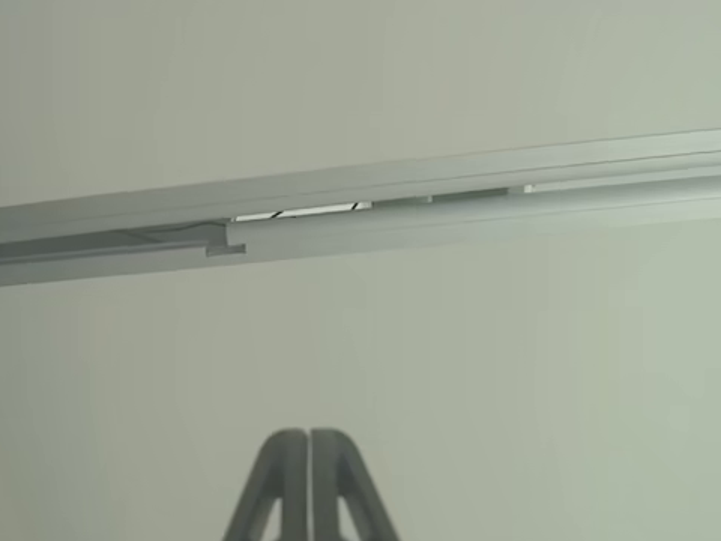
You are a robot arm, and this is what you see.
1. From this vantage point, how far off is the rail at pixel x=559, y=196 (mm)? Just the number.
734
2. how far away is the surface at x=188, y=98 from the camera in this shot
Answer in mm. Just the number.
647
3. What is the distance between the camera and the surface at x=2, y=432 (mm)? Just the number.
698
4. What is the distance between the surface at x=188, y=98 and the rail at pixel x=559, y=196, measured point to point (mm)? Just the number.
353
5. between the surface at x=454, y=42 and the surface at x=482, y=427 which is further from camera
surface at x=482, y=427
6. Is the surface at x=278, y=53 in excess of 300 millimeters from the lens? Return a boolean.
True
